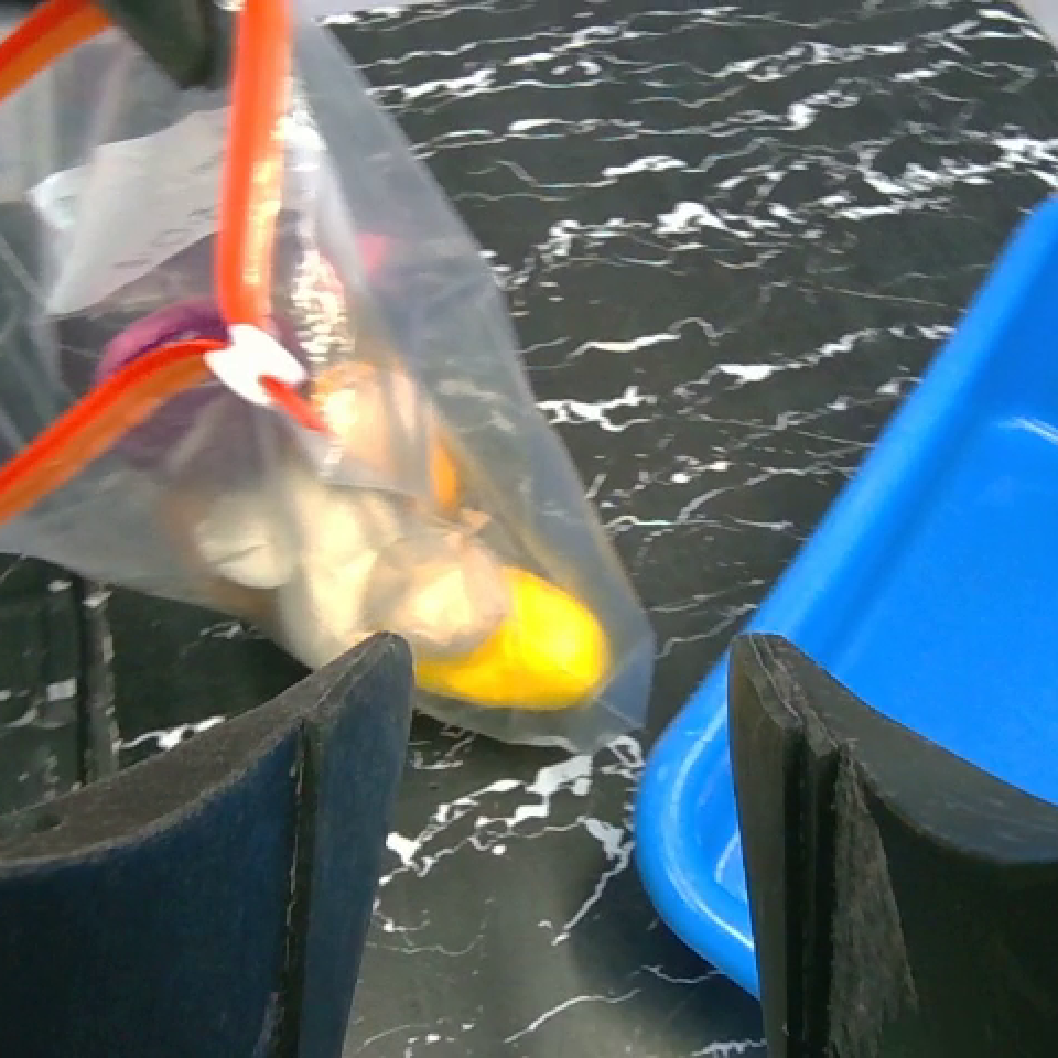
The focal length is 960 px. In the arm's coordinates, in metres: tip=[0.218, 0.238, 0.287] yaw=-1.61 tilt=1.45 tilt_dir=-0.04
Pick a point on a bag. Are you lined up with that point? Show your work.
Bag: pixel (188, 391)
Going straight down, the gripper lands at: (533, 954)
Error right in the picture ~ -0.077 m
Error up in the picture ~ 0.064 m
Picture right, in the arm's axes = (cos(yaw), sin(yaw)) = (cos(-1.61), sin(-1.61)) = (-0.039, -0.999)
Picture up, in the arm's axes = (-sin(yaw), cos(yaw)) = (0.999, -0.039)
Move = error right * picture right + error up * picture up = -0.077 * (-0.039, -0.999) + 0.064 * (0.999, -0.039) = (0.067, 0.074) m
Target = tip + move = (0.218, 0.238) + (0.067, 0.074) = (0.285, 0.312) m
Distance to move = sqrt(0.067**2 + 0.074**2) = 0.100 m
Lined up (within 0.02 m)? 0.100 >= 0.02, so no
